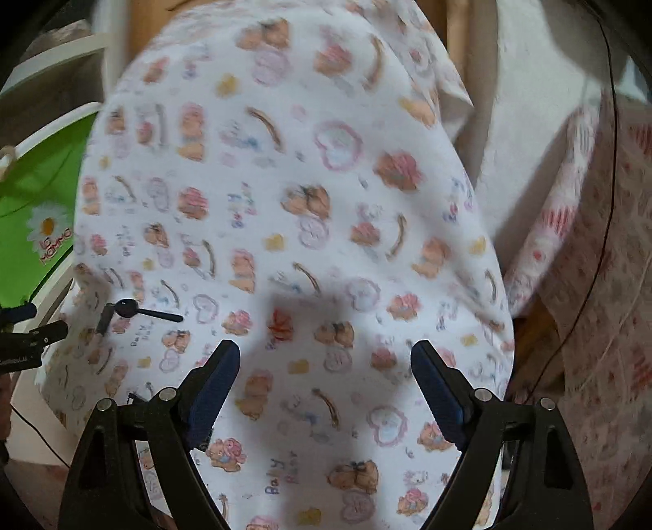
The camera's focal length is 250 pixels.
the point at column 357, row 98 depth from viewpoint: 5.0 in.
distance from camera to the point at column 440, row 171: 5.4 in.
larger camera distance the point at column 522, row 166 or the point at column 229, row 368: The point at column 522, row 166.
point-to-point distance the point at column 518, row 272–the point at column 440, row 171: 8.4 in.
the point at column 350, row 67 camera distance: 4.5 in.
